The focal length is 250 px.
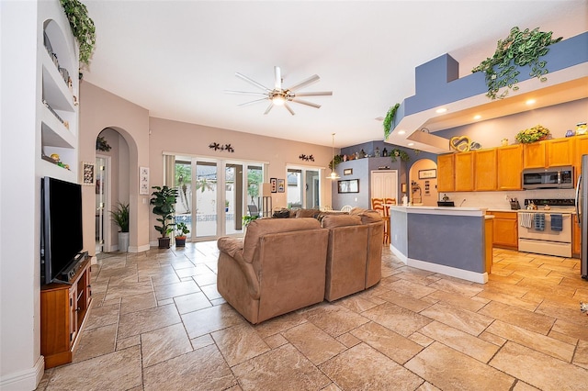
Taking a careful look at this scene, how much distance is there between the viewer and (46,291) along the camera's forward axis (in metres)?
1.72

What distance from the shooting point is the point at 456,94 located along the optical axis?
3.25 m

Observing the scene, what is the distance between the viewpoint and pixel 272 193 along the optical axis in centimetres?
799

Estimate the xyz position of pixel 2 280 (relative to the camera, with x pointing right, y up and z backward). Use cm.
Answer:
(-178, -52, -151)

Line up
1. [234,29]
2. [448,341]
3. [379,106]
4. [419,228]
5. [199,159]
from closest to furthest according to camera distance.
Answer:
[448,341] < [234,29] < [419,228] < [379,106] < [199,159]

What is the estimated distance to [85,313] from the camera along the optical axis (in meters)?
2.43

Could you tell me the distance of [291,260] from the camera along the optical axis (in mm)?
2445

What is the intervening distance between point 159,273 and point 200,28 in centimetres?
352

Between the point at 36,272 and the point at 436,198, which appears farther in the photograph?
the point at 436,198

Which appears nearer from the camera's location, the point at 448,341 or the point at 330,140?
the point at 448,341

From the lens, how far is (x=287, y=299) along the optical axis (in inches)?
97.4

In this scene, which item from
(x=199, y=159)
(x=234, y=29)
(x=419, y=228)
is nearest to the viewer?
(x=234, y=29)

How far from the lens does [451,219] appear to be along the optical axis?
3.82m

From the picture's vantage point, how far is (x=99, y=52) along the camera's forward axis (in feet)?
10.9

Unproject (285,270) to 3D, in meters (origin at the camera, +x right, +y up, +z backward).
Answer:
(-0.09, -0.73, -2.42)

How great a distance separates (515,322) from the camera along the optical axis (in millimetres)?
2398

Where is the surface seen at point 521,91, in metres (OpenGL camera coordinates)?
(2.72, 1.25, -2.96)

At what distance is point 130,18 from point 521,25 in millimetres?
4250

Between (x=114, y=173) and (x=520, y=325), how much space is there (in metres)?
7.17

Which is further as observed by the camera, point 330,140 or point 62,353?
point 330,140

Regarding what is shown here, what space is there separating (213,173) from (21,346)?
18.8 feet

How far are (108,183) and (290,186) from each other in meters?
5.31

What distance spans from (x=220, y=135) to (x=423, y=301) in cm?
617
